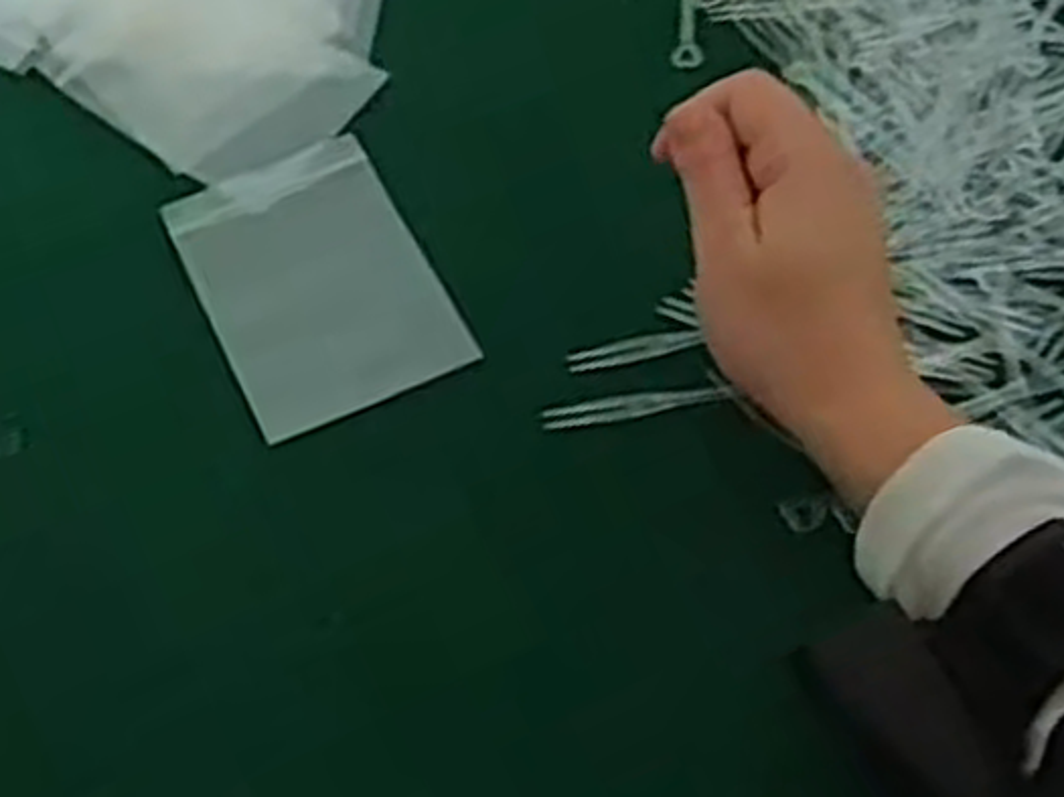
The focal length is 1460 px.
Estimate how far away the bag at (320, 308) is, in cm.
54.1
